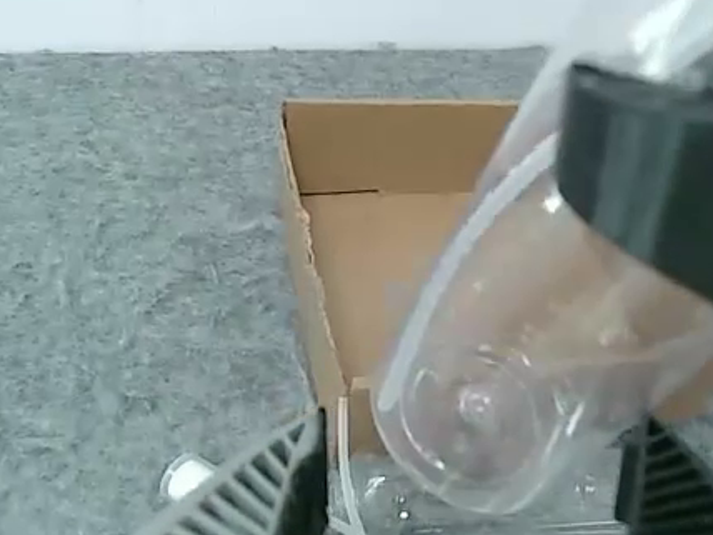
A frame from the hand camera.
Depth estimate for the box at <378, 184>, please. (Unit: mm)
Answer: about 377 millimeters
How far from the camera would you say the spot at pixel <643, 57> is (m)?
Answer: about 0.08 meters
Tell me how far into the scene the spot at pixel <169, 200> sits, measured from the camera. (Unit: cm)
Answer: about 36 centimeters
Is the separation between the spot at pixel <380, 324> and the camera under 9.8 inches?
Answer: no
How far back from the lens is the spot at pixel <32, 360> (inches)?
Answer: about 11 inches
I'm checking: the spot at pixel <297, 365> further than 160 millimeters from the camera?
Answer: yes
